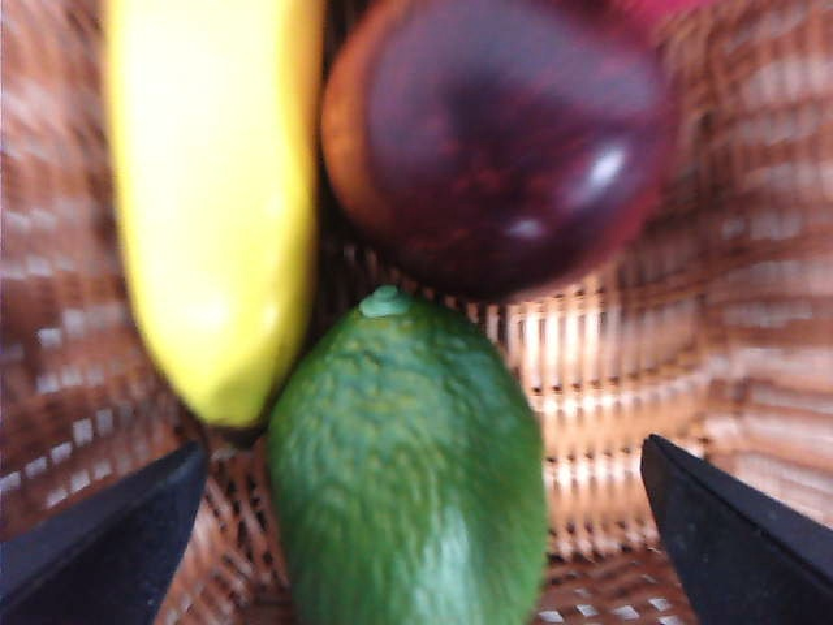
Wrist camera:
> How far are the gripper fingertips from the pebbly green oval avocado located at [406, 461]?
The gap from the gripper tips to the pebbly green oval avocado located at [406, 461] is around 2.0 centimeters.
